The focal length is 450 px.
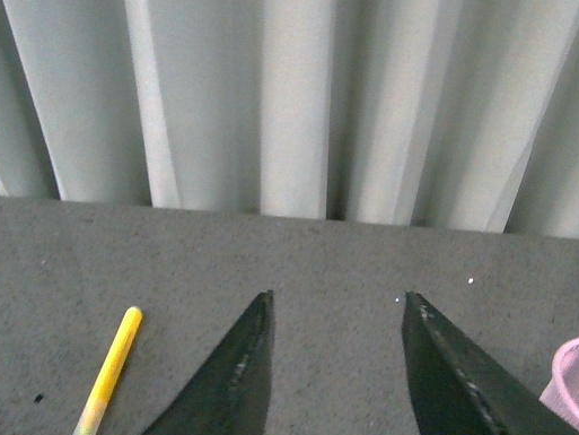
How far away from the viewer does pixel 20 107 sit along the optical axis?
1.866 feet

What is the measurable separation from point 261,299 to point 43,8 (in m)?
0.501

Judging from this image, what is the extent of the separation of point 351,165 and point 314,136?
77 mm

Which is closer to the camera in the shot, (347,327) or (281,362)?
(281,362)

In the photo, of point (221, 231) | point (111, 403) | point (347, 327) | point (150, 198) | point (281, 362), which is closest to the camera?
point (111, 403)

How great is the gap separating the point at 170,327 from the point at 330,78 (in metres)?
0.311

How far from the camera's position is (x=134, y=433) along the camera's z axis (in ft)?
1.095

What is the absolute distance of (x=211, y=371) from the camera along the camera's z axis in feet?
0.241

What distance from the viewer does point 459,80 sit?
528 millimetres

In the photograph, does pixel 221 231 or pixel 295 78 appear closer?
pixel 295 78

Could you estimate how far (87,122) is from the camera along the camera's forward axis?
0.552 metres

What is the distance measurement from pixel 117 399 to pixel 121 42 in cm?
39.0

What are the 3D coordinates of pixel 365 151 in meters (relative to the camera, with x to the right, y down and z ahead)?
(0.092, -0.080, 0.547)

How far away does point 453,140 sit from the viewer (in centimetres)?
56.7

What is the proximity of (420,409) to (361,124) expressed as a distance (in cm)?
47.8

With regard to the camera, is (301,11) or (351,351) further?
(301,11)

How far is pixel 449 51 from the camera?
1.592 ft

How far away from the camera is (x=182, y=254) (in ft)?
1.724

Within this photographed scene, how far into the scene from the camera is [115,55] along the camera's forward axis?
1.729ft

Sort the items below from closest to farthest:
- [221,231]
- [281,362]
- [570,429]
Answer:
1. [570,429]
2. [281,362]
3. [221,231]

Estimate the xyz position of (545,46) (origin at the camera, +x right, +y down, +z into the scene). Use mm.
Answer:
(258, -172, 447)

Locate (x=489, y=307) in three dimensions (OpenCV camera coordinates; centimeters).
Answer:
(21.1, 9.5, 47.2)

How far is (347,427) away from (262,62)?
1.231ft
